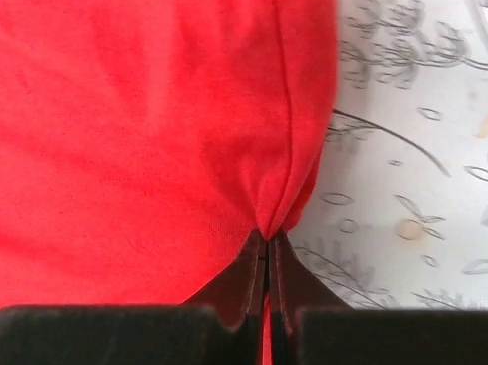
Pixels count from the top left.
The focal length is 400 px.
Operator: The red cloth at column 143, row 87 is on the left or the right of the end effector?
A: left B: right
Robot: A
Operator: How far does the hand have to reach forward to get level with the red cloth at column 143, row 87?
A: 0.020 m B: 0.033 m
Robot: B
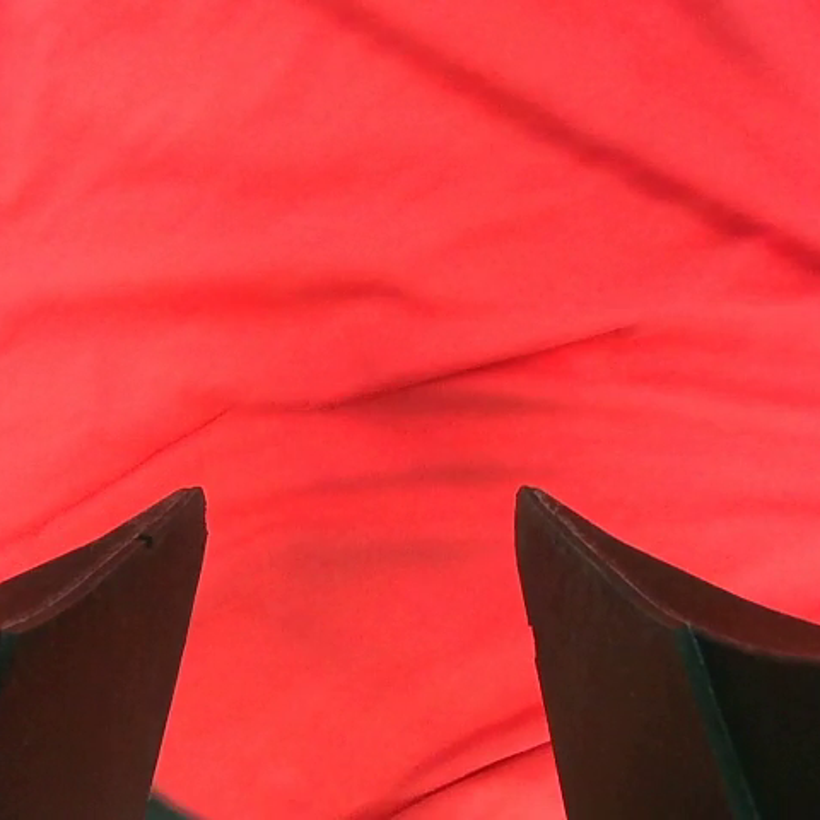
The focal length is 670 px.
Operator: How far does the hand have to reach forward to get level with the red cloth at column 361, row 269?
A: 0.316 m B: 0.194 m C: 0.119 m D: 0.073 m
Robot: C
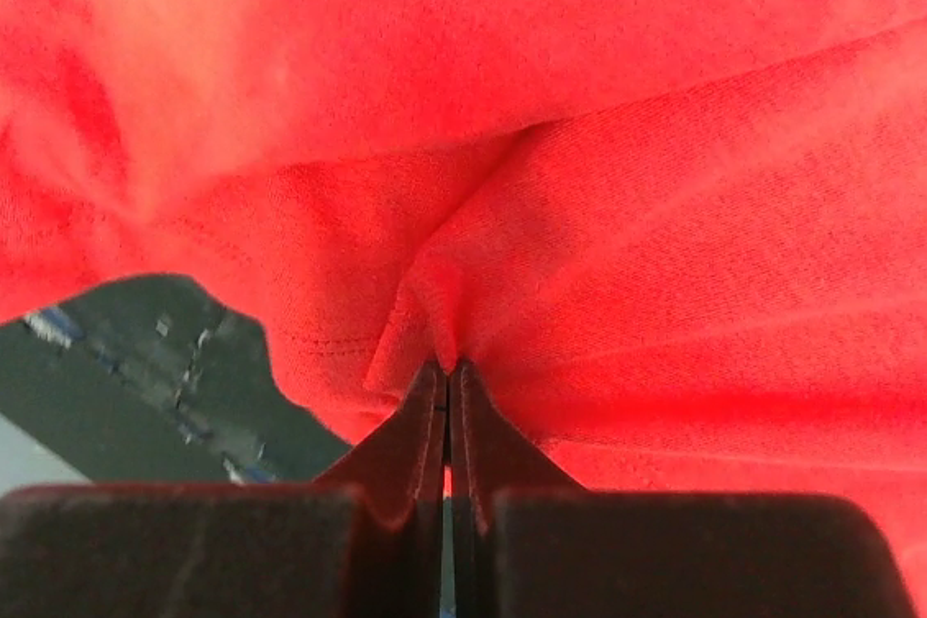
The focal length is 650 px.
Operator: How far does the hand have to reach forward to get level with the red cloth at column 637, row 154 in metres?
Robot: 0.011 m
